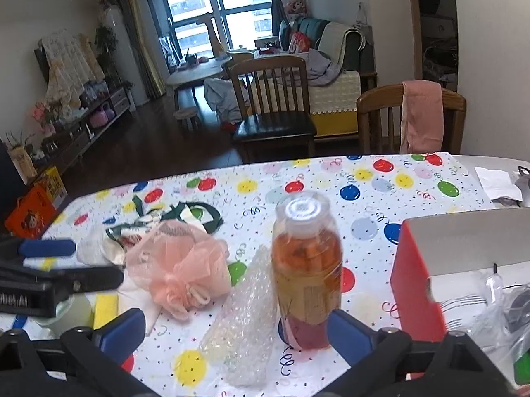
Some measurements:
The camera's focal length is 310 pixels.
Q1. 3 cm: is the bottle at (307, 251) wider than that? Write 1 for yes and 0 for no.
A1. 1

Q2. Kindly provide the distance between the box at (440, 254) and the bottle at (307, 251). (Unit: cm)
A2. I'd say 22.9 cm.

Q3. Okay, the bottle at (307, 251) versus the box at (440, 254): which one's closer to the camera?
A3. The bottle is closer to the camera.

